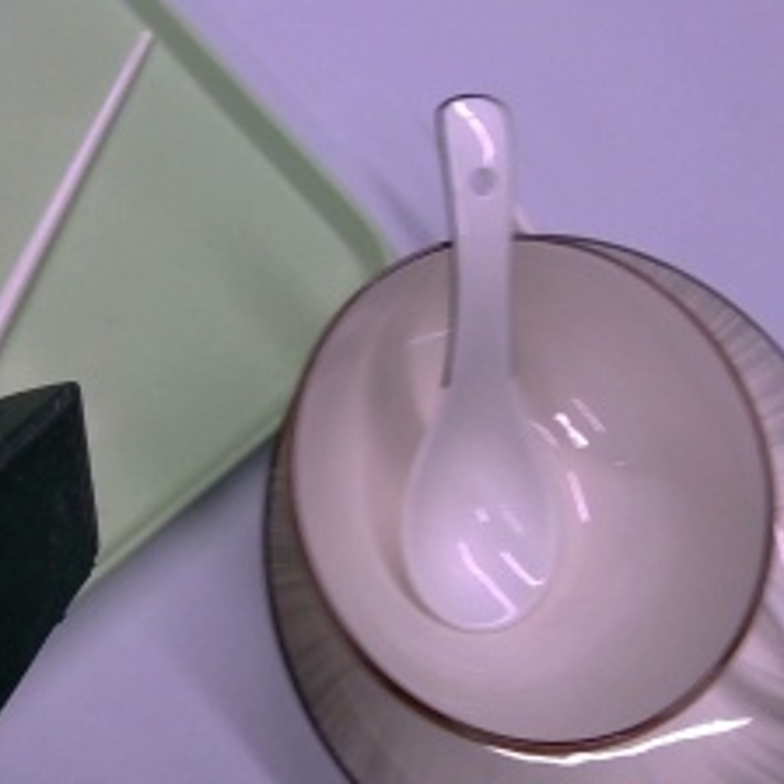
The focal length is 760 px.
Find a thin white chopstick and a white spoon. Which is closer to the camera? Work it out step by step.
Thin white chopstick: at (33, 257), depth ~ 23.2 cm
White spoon: at (481, 526), depth ~ 20.4 cm
Compare the depths: 20.4 < 23.2
Closer to the camera: white spoon
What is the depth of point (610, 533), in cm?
20.4
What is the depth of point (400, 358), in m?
0.19
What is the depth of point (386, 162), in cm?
27.3
